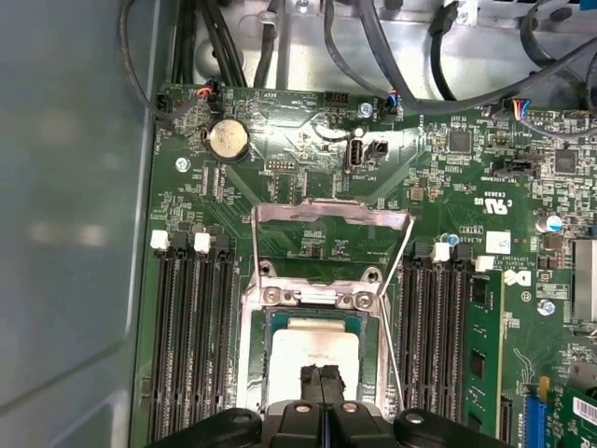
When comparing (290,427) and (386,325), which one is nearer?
(290,427)

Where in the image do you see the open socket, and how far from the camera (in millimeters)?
[245,344], 187 millimeters

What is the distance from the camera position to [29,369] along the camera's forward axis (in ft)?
0.371

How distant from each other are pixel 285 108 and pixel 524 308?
164mm

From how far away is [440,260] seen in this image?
0.585 ft

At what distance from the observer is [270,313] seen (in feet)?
0.607

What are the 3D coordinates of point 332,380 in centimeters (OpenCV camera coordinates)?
(1.4, 6.1, 14.9)

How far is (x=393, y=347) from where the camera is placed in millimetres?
188

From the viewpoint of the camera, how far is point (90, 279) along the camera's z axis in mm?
146

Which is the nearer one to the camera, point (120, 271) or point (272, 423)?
point (272, 423)

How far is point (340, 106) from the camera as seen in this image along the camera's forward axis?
0.645 feet

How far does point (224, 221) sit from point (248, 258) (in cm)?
2.3

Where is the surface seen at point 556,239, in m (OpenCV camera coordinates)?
(0.135, 0.006, 0.191)

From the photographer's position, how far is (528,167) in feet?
0.613

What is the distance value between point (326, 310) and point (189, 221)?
8.4cm

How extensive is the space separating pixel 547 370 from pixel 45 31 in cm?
25.9

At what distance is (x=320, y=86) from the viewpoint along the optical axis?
0.212 metres

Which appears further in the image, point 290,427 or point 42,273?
point 42,273
